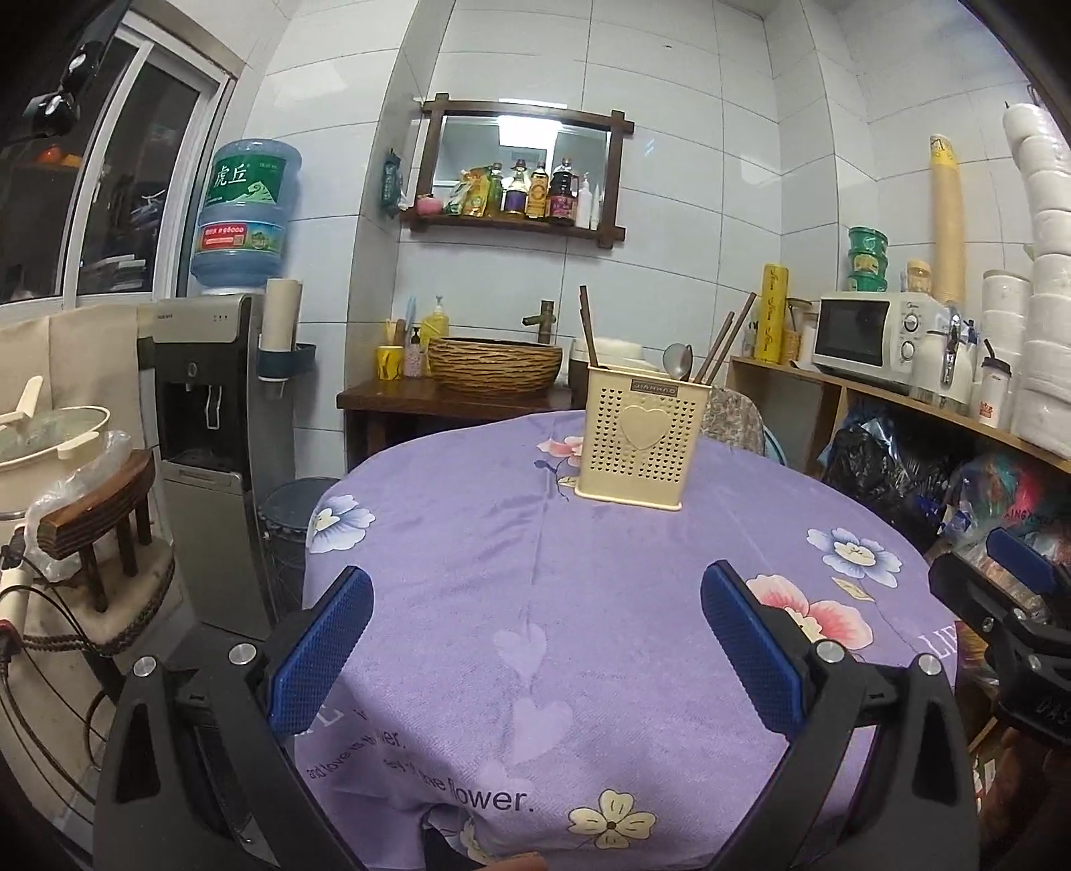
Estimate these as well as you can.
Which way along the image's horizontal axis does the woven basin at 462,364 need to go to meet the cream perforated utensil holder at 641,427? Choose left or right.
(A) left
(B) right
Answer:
B
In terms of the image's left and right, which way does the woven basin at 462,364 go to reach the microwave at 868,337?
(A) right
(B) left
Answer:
A
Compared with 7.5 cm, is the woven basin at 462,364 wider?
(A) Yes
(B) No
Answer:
A
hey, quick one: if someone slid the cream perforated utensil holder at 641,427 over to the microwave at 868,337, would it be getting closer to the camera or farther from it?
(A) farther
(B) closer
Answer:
A
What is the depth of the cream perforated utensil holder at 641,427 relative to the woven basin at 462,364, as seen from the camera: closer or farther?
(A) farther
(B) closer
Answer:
B
